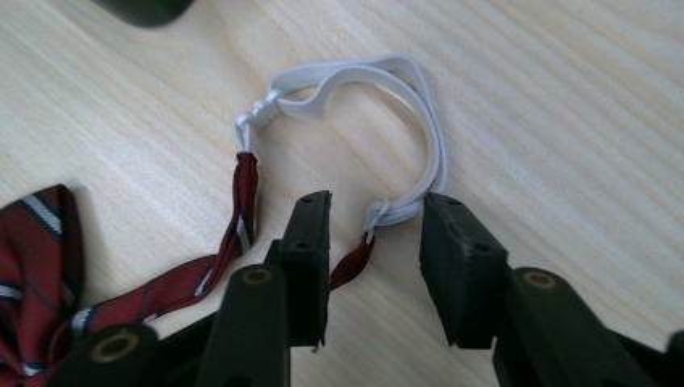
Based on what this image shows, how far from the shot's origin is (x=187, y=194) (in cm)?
12.6

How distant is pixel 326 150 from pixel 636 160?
104mm

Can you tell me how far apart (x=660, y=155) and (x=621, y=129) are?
0.01m

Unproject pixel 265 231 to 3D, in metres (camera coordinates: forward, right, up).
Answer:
(0.124, -0.027, -0.014)

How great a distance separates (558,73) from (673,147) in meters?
0.04

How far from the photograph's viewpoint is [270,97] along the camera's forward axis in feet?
0.39

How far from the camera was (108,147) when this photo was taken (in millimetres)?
128

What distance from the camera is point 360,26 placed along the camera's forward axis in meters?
0.12

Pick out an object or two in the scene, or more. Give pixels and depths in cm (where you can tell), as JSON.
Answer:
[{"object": "red band", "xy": [350, 265]}, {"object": "white elastic", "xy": [428, 137], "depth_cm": 12.0}]

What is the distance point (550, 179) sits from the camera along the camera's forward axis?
0.12m

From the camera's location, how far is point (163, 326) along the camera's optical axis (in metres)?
0.12

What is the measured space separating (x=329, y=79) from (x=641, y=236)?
0.12m

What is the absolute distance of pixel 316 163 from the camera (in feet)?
0.40

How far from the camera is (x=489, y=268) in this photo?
0.07 metres

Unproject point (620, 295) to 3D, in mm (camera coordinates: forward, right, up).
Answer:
(117, 93, -34)
